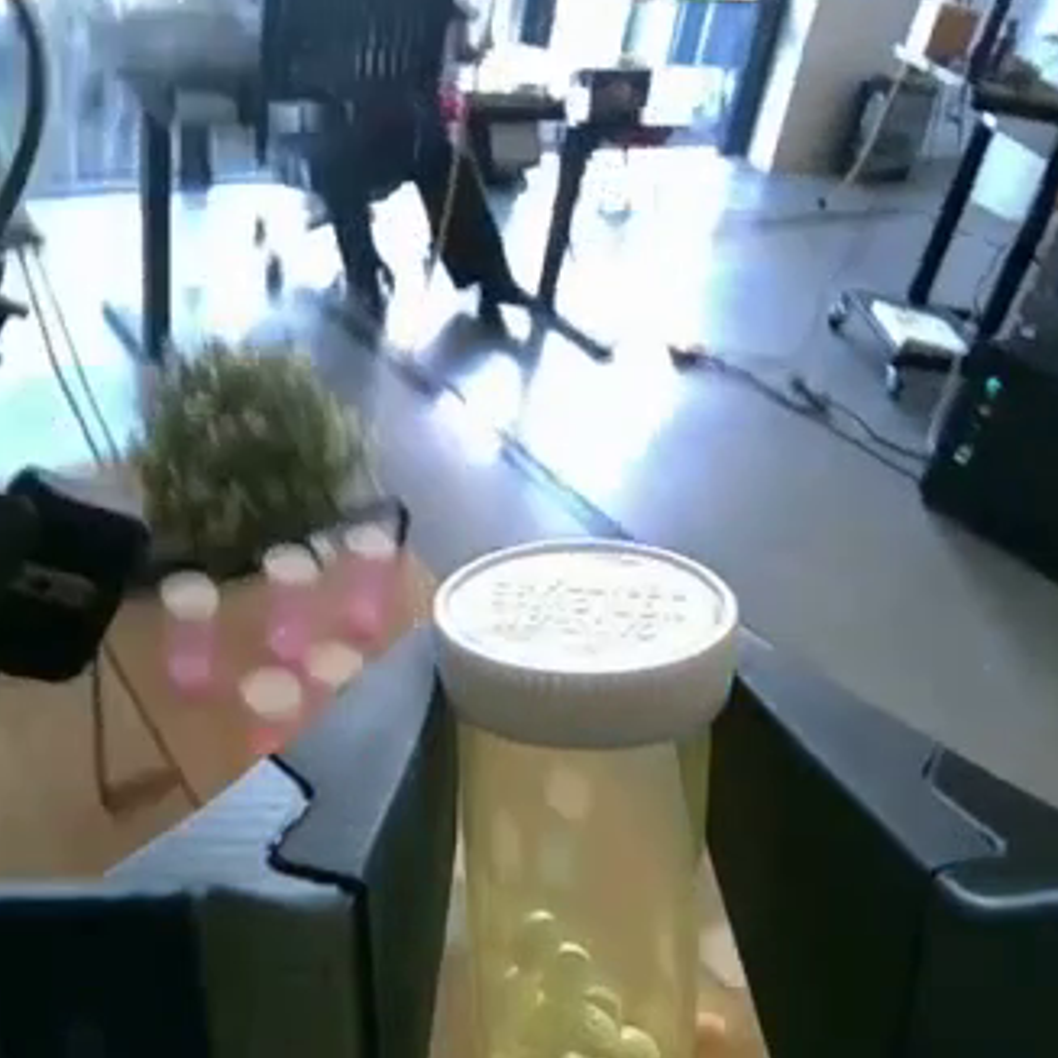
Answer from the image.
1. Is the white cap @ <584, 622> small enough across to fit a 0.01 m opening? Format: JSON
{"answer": false}
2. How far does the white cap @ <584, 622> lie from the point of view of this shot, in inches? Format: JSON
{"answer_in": 3}
